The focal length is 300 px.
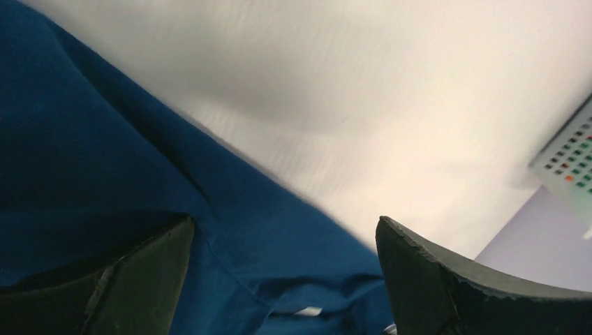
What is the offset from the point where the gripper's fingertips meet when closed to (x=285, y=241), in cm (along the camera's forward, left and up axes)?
(4.7, 0.2, -2.2)

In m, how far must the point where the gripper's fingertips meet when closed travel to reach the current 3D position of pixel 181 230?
0.05

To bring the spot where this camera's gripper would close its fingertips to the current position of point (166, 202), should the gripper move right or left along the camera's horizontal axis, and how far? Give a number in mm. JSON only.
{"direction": "left", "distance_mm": 50}

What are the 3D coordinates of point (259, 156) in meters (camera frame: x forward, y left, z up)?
(0.150, 0.021, 0.007)

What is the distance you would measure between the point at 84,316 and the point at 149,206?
0.195ft

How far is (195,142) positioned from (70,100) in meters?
0.04

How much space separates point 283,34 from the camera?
0.391 ft

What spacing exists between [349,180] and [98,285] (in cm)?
15.7

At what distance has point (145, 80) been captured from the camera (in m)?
0.10

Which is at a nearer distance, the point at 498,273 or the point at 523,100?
the point at 498,273

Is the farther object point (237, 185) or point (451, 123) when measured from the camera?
point (451, 123)

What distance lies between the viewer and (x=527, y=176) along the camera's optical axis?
46.7cm

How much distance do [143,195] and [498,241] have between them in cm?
73.3

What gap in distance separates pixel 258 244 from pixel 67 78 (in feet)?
0.42

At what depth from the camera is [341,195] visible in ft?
0.69

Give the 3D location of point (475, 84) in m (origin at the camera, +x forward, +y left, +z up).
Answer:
(0.218, -0.129, 0.063)

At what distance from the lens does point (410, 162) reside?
0.24 metres

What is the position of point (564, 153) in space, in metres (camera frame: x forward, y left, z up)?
(0.390, -0.348, 0.022)

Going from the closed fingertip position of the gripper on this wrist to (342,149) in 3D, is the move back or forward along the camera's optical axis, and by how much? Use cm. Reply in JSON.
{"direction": "forward", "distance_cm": 3.3}

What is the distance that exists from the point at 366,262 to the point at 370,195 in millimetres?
86

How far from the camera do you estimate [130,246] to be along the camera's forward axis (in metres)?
0.10

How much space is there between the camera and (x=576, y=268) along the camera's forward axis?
0.55 meters

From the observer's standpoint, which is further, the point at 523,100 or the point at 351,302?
the point at 351,302

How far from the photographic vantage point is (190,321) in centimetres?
17.7

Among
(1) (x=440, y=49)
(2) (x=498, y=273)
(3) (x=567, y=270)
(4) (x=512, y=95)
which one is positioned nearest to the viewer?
(2) (x=498, y=273)

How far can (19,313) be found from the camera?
54mm

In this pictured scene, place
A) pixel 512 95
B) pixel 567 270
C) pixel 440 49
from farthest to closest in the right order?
1. pixel 567 270
2. pixel 512 95
3. pixel 440 49
